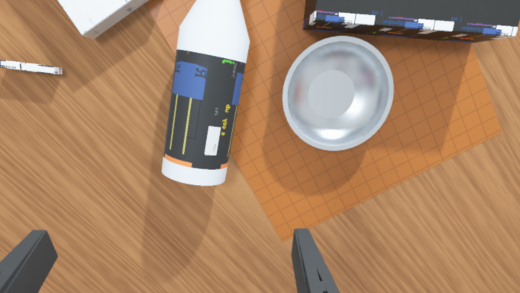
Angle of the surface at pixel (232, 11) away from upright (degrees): 47
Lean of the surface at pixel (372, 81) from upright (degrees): 53
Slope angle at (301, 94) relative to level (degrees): 26
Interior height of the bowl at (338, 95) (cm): 2.4
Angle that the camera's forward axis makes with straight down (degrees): 12
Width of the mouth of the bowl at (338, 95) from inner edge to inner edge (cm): 9.4
